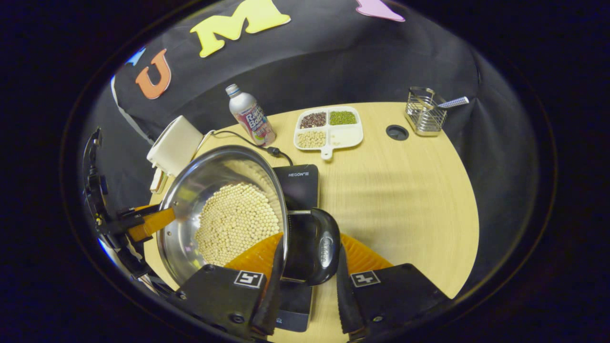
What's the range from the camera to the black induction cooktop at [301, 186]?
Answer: 22.7 cm
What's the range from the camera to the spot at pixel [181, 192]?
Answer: 21.1 cm
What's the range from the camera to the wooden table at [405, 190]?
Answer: 21.0 cm
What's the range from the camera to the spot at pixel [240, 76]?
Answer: 39.6 cm
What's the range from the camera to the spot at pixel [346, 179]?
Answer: 25.5 cm
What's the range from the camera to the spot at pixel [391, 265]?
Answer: 7.2 cm
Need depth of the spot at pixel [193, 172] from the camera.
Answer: 21.4 cm
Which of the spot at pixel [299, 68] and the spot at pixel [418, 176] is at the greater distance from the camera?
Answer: the spot at pixel [299, 68]
